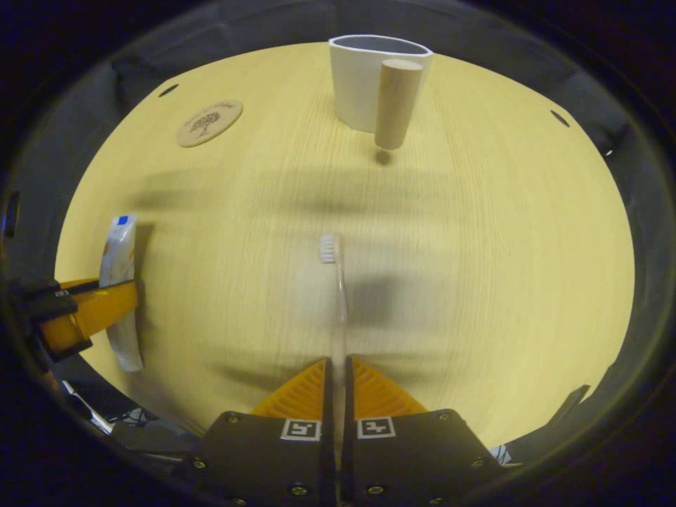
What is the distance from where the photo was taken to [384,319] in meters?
0.145

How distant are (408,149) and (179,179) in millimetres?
225

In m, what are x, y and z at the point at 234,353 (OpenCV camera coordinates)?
(-0.078, 0.086, 0.143)

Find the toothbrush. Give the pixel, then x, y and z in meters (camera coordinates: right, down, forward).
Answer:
(339, 340), at (0.001, 0.067, 0.143)

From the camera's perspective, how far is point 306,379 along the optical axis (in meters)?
0.111

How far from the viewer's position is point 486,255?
151 millimetres

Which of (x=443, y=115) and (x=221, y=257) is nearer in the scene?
(x=221, y=257)

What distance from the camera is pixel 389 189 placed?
6.53 inches

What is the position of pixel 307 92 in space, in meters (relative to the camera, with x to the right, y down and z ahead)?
(-0.036, -0.213, 0.197)

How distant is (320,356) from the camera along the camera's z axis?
0.464 ft

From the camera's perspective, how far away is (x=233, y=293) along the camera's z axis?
0.500 ft

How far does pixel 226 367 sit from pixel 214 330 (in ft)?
0.117

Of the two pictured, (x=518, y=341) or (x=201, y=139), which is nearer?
(x=518, y=341)

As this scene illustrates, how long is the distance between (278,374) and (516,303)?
7.90 inches

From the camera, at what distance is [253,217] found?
6.49 inches

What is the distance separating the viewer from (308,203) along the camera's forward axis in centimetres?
16.6

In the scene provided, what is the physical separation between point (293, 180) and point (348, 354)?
15.4 cm
